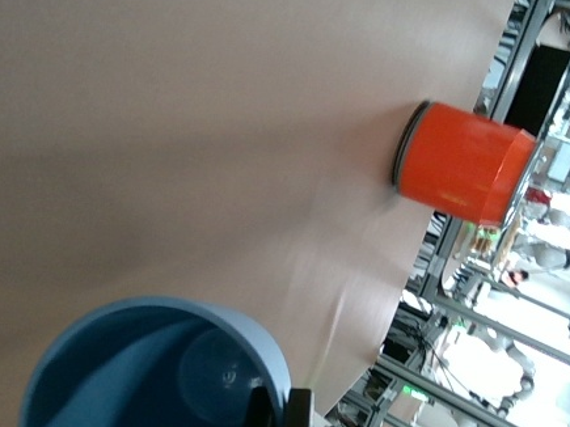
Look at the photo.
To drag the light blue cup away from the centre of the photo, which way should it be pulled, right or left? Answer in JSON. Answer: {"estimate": "left"}
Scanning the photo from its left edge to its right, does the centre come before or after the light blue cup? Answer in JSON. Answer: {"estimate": "after"}
